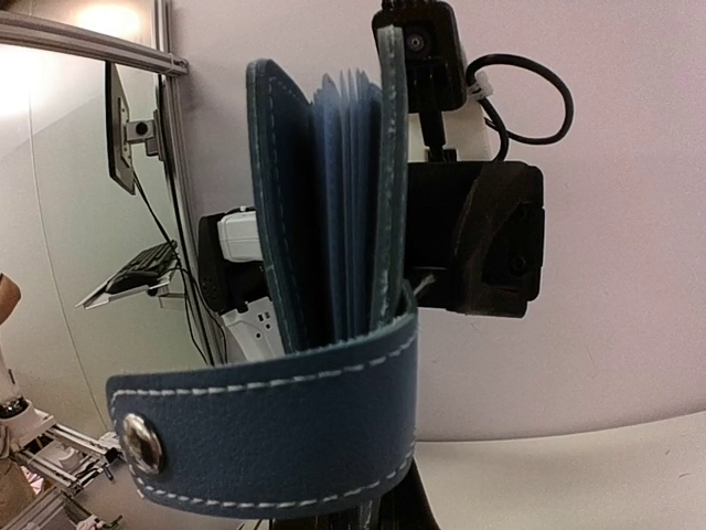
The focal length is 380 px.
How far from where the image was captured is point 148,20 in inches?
22.44

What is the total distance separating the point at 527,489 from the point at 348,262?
2.004 feet

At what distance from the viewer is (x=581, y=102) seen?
0.46 meters

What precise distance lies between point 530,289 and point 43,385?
2392 millimetres

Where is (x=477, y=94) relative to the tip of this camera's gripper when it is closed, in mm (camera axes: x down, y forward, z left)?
(-130, 61, -61)

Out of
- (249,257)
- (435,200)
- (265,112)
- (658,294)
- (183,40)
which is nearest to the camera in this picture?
(265,112)

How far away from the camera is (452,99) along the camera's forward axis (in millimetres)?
150

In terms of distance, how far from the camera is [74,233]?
1.21 meters

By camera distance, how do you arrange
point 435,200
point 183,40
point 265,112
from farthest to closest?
point 183,40 > point 435,200 > point 265,112

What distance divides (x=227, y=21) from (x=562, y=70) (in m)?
0.57

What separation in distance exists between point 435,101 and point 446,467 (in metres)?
0.60

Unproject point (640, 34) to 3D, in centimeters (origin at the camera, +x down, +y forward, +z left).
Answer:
(-37.0, 39.9, -47.3)

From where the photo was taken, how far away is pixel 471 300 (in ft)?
0.44

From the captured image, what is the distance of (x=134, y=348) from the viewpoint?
1243 mm

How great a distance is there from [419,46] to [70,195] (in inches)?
59.44

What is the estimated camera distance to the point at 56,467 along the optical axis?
557mm

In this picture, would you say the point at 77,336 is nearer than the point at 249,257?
No

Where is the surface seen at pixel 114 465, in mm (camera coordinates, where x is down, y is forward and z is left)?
(413, 610, 478)

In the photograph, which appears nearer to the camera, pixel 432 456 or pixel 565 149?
pixel 565 149

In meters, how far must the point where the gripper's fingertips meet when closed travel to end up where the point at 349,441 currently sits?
0.05

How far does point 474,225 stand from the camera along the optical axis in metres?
0.13

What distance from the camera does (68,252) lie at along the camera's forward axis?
4.092ft

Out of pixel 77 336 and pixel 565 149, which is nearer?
pixel 565 149

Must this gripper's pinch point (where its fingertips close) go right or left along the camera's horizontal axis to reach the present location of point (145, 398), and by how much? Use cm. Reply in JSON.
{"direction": "left", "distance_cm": 2.9}

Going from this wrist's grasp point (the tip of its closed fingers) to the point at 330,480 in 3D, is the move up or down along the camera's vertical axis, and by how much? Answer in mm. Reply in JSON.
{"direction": "up", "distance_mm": 21}

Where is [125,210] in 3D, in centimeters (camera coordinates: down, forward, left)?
(-18.0, 108.7, 71.7)

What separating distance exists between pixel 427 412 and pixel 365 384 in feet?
2.19
